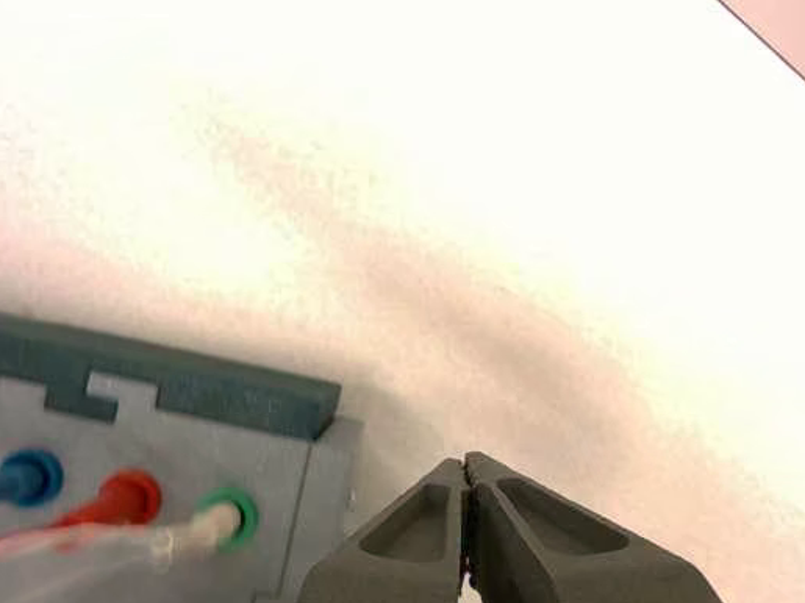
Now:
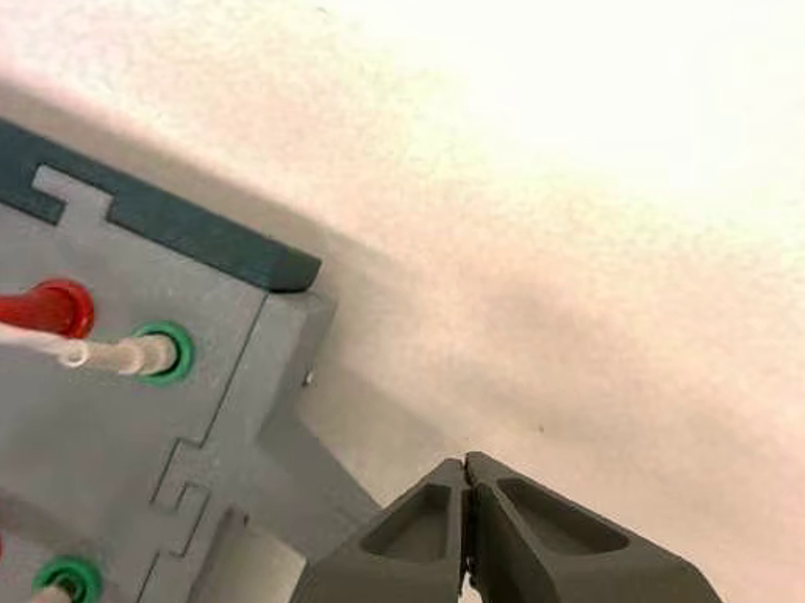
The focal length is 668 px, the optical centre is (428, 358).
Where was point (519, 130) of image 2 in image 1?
[666, 419]
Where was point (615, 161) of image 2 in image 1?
[748, 457]
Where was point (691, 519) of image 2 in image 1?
out of view
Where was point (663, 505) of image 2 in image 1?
out of view
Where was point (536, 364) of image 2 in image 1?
out of view
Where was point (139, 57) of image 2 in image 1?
[333, 310]
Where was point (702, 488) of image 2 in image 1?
out of view
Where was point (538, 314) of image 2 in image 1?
hidden
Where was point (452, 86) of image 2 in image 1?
[611, 373]
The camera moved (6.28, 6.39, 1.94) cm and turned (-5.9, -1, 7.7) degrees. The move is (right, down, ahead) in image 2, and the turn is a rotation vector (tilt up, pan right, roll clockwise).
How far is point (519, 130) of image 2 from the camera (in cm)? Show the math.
In image 1: (666, 419)
Lens distortion: small
Without the rotation = (666, 419) rotated by (5.9, 1, -7.7) degrees = (680, 317)
Shift in y = 317 − 130 = 187 px
Pixels from centre = 317 − 358 = -41 px
Depth = (focal length × move down − pixels from centre × move ahead) / shift = (668 × 6.39 − (-41) × 1.94) / 187 = (4268.52 − (-79.54)) / 187 = 4348.06 / 187 = 23.3 cm
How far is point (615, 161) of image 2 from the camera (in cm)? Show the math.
In image 1: (748, 457)
Lens distortion: small
Without the rotation = (748, 457) rotated by (5.9, 1, -7.7) degrees = (766, 344)
Shift in y = 344 − 161 = 183 px
Pixels from centre = 344 − 358 = -14 px
Depth = (focal length × move down − pixels from centre × move ahead) / shift = (668 × 6.39 − (-14) × 1.94) / 183 = (4268.52 − (-27.16)) / 183 = 4295.68 / 183 = 23.5 cm
